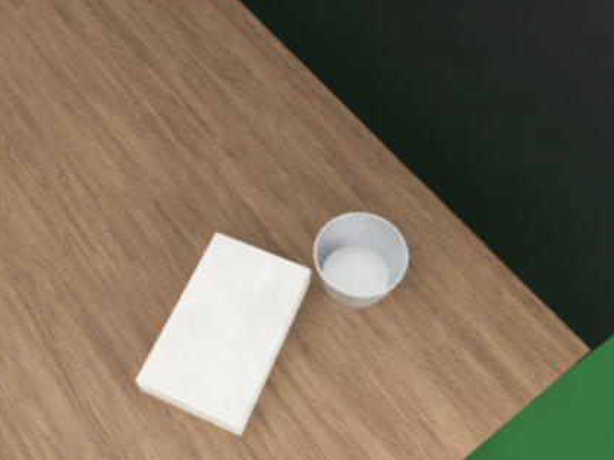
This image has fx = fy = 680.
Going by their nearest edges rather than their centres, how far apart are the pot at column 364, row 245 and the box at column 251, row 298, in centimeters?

0.8 centimetres

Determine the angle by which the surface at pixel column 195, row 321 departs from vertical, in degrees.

90°

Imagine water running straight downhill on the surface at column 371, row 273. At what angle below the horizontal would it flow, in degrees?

0°

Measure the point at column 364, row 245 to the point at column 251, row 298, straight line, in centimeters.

17.1 centimetres

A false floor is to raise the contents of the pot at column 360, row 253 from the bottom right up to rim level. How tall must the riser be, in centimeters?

6.1 centimetres

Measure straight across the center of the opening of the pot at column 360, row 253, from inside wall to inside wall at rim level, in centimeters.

10.7 centimetres

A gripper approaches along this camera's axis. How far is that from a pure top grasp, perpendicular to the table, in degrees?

28°

